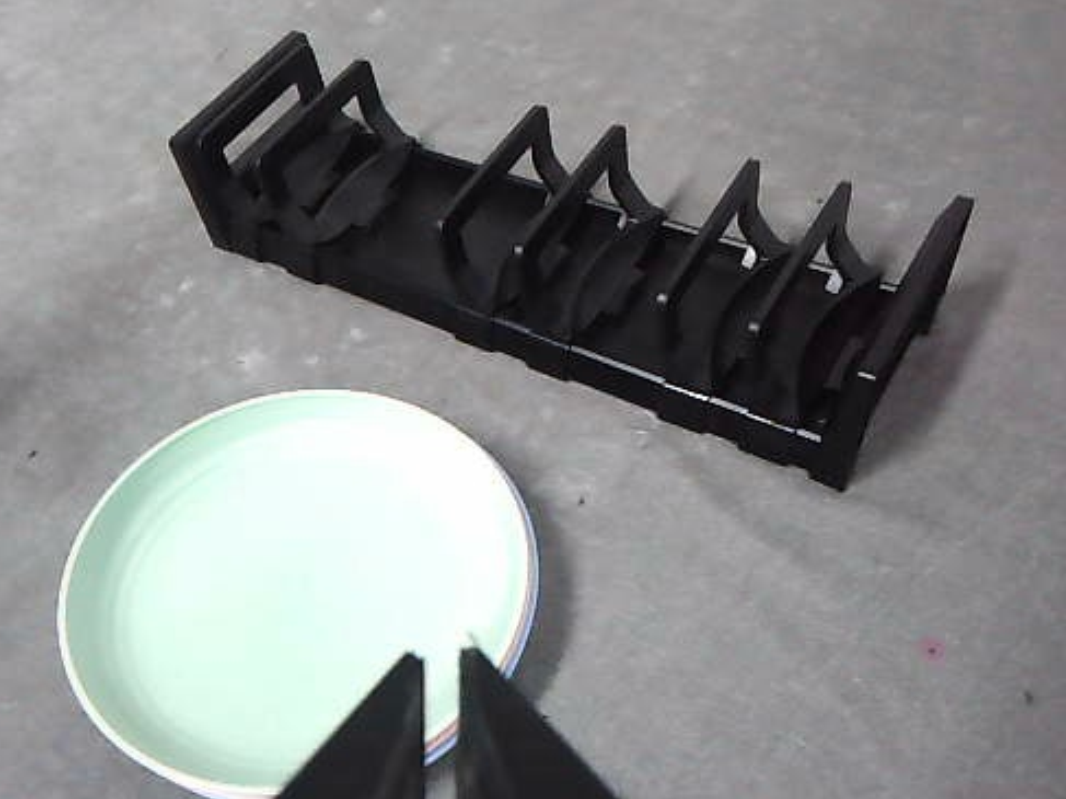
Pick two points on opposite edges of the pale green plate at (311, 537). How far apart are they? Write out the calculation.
True size ≈ 21.0 cm
Edges: (61, 653), (531, 528)
Apparent size = sqrt((531 - 61)^2 + (653 - 528)^2) = 486 px
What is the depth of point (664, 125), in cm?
62.4
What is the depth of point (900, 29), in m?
0.644
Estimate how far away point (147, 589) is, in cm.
46.1
